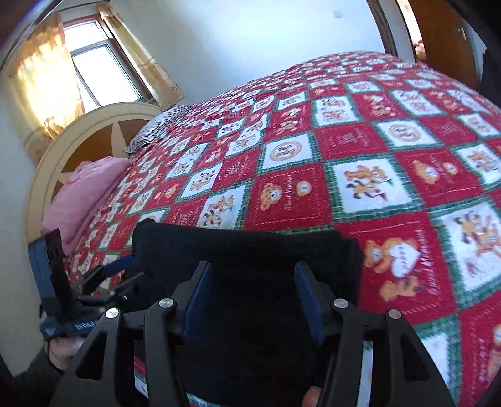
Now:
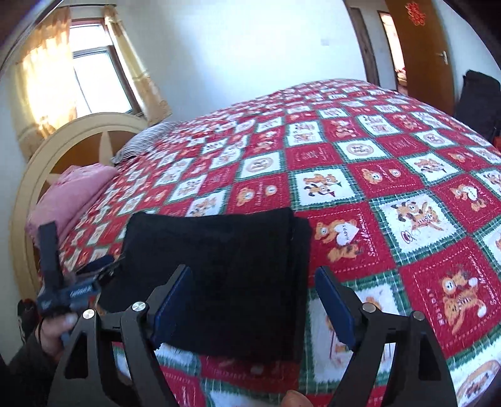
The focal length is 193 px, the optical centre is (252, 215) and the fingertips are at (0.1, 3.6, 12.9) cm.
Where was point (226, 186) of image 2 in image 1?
[246, 180]
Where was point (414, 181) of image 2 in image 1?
[473, 182]
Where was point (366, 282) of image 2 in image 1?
[422, 330]
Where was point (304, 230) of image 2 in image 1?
[355, 259]
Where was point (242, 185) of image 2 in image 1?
[266, 179]
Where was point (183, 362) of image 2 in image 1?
[201, 402]
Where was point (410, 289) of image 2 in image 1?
[466, 341]
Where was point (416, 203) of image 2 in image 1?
[480, 218]
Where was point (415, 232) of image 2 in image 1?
[480, 261]
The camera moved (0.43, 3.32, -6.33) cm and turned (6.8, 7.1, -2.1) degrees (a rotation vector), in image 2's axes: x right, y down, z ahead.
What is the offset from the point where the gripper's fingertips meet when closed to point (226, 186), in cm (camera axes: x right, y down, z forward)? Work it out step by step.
In image 1: (246, 180)
Lens distortion: small
With the camera's turn undone = (246, 180) rotated by (-6.8, -7.1, 2.1) degrees = (223, 202)
Disparity in y = 202 - 186 = 16 px
Pixels from centre = 202 - 215 = -13 px
Depth = (focal length * move down - pixels from centre * move ahead) / disparity = (193 * 3.32 - (-13) * (-6.33)) / 16 = (640.76 - 82.29) / 16 = 558.47 / 16 = 34.9 cm
Right of the camera = (x - centre x) * depth / focal length = (226 - 252) * 34.9 / 193 = -4.7 cm
Down from the camera = (y - centre y) * depth / focal length = (186 - 215) * 34.9 / 193 = -5.2 cm
Offset = (right, down, depth) - fingertips = (-4.7, -5.2, 34.9) - (0.1, 3.6, 12.9) = (-4.8, -8.8, 22.0) cm
Between the fingers? no
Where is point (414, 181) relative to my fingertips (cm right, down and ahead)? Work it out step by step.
In image 1: (473, 182)
Lens distortion: significant, but it mostly cancels in the depth
With the camera's turn undone = (473, 182) rotated by (-6.8, -7.1, 2.1) degrees = (423, 214)
Disparity in y = 214 - 181 = 33 px
Pixels from centre = 214 - 215 = -1 px
Depth = (focal length * move down - pixels from centre * move ahead) / disparity = (193 * 3.32 - (-1) * (-6.33)) / 33 = (640.76 - 6.33) / 33 = 634.43 / 33 = 19.2 cm
Right of the camera ≈ 22.2 cm
Down from the camera ≈ -4.7 cm
Offset = (right, down, depth) - fingertips = (22.2, -4.7, 19.2) - (0.1, 3.6, 12.9) = (22.1, -8.3, 6.3) cm
Between the fingers? no
